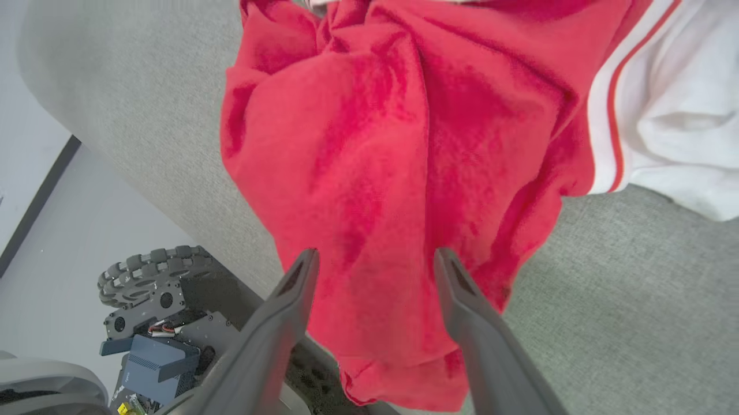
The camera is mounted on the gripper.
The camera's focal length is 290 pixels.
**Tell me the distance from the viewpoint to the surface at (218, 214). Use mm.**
210 mm

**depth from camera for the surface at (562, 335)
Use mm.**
137 mm

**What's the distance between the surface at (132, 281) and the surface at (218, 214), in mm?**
385 mm

